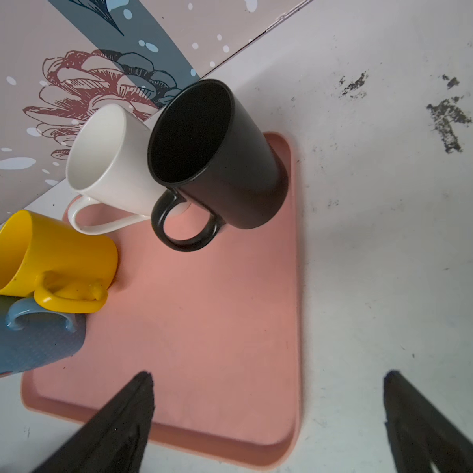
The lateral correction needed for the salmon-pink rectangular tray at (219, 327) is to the left.
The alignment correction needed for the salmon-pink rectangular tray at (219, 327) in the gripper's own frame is 4 cm left and 10 cm down.
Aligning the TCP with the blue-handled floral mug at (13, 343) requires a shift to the left.
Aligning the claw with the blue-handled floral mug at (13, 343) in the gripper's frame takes 24 cm left and 12 cm down.
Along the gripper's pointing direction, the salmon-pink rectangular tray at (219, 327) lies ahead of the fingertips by 12 cm.
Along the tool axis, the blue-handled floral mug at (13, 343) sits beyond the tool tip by 12 cm.
